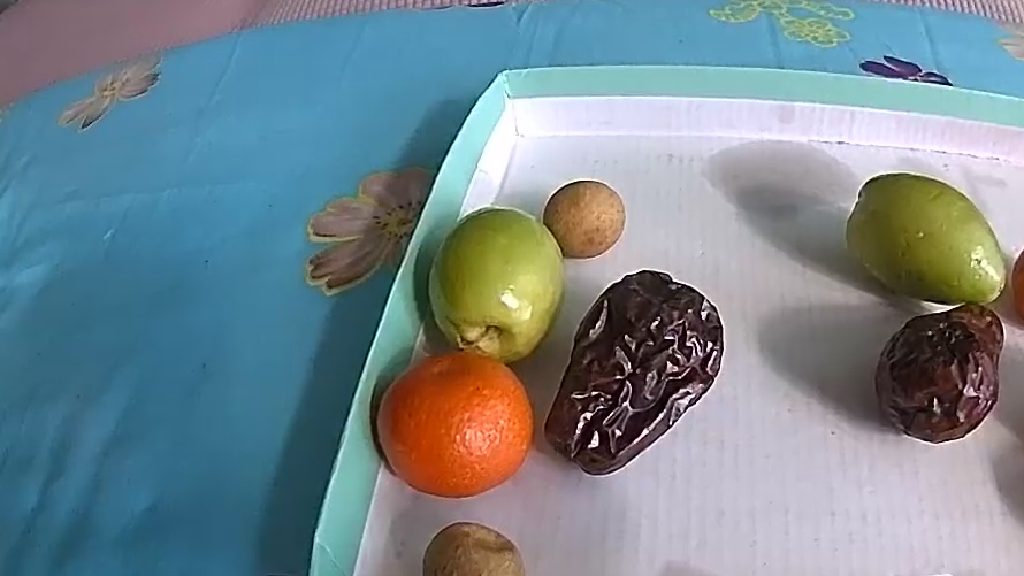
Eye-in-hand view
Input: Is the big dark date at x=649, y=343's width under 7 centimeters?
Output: Yes.
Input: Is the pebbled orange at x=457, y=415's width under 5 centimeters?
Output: Yes.
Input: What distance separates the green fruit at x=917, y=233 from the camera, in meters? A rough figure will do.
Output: About 0.19 meters.
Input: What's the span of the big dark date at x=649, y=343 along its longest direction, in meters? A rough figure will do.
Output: About 0.05 meters.
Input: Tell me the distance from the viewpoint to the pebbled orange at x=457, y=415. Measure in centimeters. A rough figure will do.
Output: About 16 centimeters.
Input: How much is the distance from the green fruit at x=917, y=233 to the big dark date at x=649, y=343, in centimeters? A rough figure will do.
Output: About 9 centimeters.
